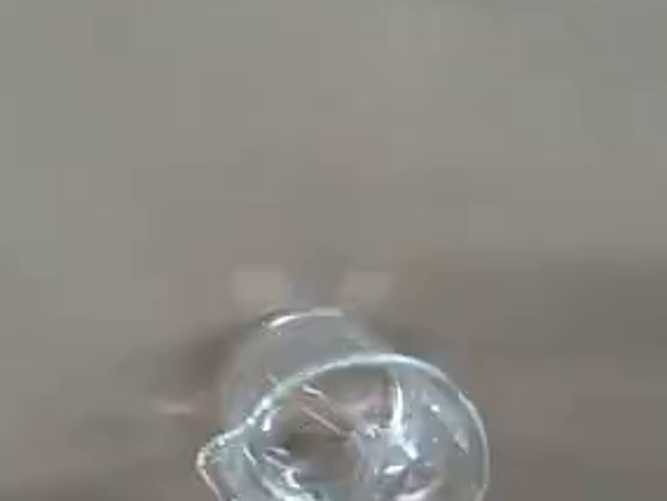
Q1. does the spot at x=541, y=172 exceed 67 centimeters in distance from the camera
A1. No.

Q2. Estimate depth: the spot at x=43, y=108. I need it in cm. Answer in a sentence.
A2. Along the camera's viewing axis, the spot at x=43, y=108 is 24.5 centimeters out.

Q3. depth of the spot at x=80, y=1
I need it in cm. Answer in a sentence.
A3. The estimated depth of the spot at x=80, y=1 from the camera is 24.4 centimeters.

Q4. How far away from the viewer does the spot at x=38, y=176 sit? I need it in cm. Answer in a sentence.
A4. From the viewpoint of this photo, the spot at x=38, y=176 is 24.7 centimeters away.

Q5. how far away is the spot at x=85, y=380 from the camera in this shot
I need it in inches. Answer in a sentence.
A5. Seen from the camera, the spot at x=85, y=380 lies at a depth of 10.0 inches.

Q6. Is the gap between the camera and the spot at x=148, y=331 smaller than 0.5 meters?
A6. Yes.

